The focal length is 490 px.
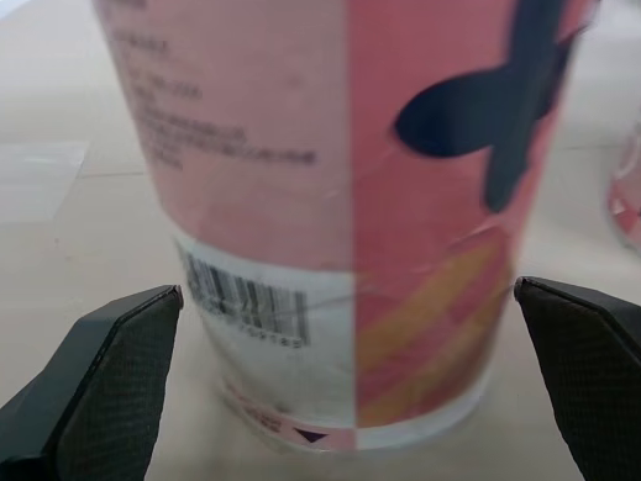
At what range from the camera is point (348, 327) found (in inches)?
2.74

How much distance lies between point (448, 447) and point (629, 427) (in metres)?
0.036

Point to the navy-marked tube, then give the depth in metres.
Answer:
[334,172], 0.056 metres

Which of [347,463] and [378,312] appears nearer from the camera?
[378,312]

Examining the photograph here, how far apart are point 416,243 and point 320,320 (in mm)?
18

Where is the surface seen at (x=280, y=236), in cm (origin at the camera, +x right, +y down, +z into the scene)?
(-0.5, -0.1, 6.2)

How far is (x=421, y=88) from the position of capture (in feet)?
0.166

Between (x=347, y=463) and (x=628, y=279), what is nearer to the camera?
(x=347, y=463)

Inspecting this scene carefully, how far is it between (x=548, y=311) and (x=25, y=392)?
8.4 centimetres

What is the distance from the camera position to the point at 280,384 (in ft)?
0.272

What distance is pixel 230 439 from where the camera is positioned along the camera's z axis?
0.319ft

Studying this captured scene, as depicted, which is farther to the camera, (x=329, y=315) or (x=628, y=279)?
(x=628, y=279)

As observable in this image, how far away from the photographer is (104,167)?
0.190m

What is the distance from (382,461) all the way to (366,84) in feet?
0.240

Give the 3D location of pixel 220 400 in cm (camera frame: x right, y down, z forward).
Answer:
(-2.2, 3.5, 10.4)

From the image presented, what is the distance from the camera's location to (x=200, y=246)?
0.070 meters

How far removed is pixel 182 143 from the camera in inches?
2.41

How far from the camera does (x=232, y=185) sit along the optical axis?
6.1cm
